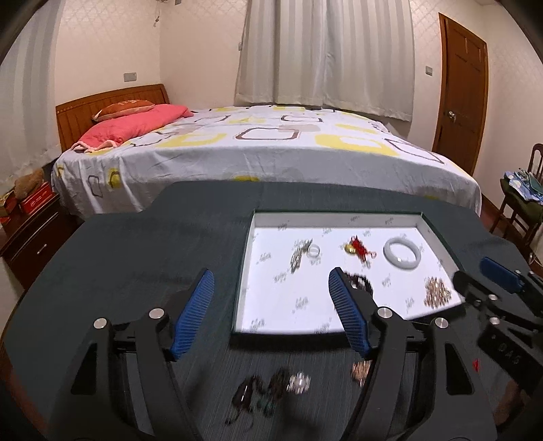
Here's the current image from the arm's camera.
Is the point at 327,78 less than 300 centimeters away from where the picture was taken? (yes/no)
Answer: yes
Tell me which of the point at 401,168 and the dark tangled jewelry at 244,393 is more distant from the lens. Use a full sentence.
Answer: Measured from the camera, the farther of the point at 401,168 and the dark tangled jewelry at 244,393 is the point at 401,168.
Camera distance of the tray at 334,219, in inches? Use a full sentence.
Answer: From the viewpoint of this photo, the tray at 334,219 is 13.6 inches away.
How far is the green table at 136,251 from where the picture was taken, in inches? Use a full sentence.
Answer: The z-distance from the camera to the green table at 136,251 is 11.7 inches.
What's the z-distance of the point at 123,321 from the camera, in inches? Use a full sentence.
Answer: From where the picture was taken, the point at 123,321 is about 7.6 inches away.
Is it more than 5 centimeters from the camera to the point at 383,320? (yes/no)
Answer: yes
